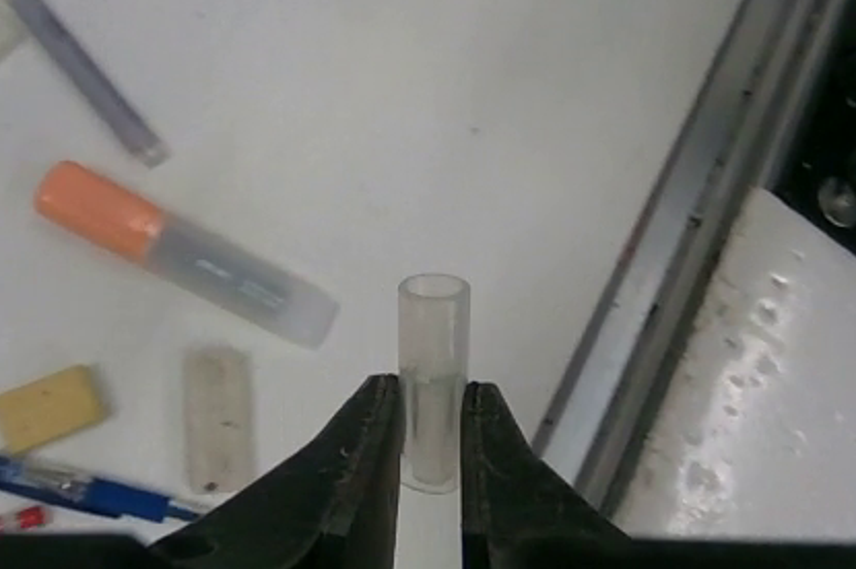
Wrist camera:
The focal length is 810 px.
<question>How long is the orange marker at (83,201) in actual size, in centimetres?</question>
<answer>12.2</answer>
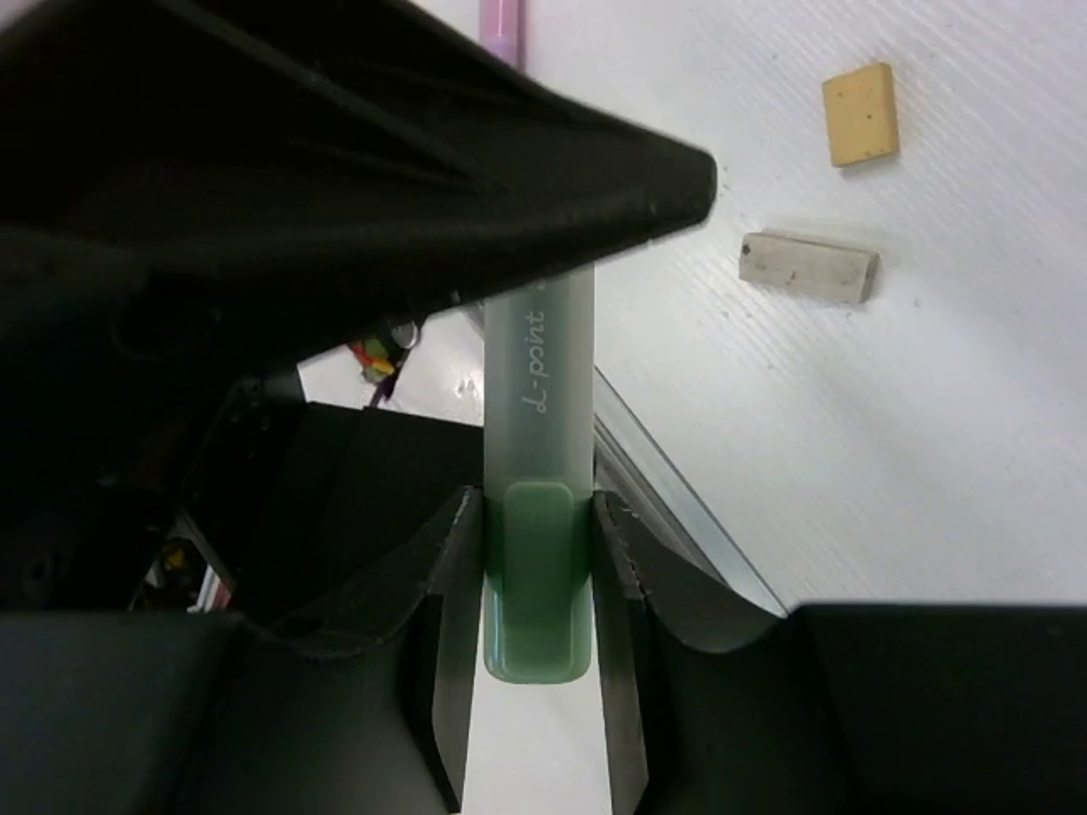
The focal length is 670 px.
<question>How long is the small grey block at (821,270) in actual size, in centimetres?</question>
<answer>5.4</answer>
